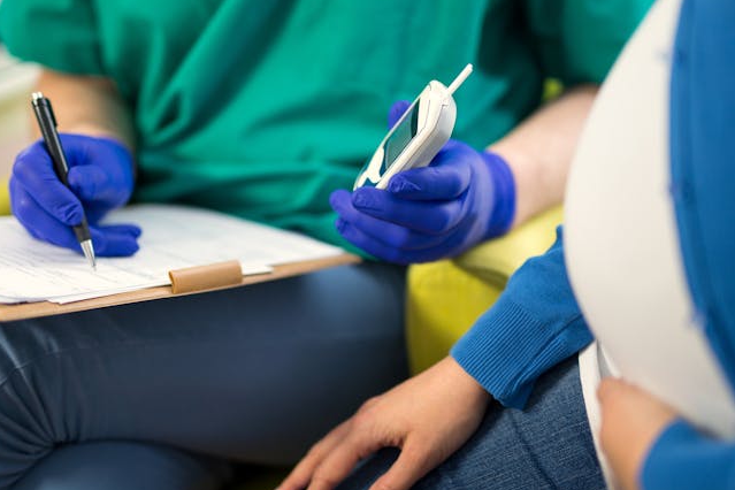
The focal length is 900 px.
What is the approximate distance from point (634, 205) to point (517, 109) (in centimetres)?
55

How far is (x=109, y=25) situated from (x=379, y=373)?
1.47 ft

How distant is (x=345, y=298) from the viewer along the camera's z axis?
84 centimetres

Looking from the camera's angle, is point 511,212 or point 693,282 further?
point 511,212

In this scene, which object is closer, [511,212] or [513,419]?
[513,419]

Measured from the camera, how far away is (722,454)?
15.6 inches

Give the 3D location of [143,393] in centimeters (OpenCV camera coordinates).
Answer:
(-19, 13, 76)

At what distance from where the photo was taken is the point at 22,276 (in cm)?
65

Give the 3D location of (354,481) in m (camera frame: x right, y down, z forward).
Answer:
(-0.01, 0.19, 0.72)

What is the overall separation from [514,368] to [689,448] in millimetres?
240

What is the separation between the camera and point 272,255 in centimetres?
77

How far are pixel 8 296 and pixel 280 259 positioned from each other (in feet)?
0.78

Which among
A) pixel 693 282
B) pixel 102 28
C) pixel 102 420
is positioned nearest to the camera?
pixel 693 282

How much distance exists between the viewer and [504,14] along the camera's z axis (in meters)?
0.92

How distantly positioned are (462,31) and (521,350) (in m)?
0.35

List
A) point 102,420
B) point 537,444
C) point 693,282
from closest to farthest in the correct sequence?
point 693,282, point 537,444, point 102,420

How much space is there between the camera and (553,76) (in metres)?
0.99

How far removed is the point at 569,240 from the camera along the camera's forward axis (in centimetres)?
50

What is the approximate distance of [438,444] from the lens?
0.67 meters

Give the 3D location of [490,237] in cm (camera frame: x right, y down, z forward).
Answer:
(11, -1, 82)

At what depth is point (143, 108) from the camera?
0.98 meters

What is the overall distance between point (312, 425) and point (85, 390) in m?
0.21
